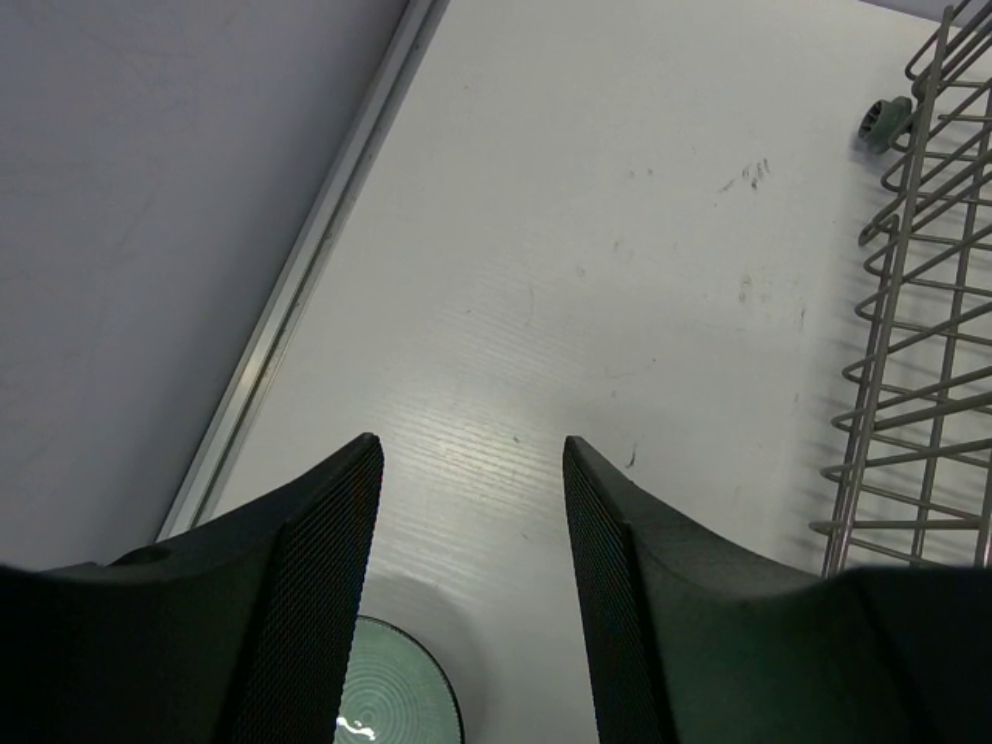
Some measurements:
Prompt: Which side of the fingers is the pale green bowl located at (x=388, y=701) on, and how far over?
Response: Left by 4.8 cm.

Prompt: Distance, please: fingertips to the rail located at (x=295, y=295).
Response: 29.2 cm.

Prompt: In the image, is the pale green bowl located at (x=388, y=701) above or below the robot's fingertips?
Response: Below.

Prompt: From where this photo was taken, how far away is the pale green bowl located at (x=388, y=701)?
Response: 31.1 cm.

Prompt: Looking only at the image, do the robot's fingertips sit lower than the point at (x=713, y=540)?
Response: No.

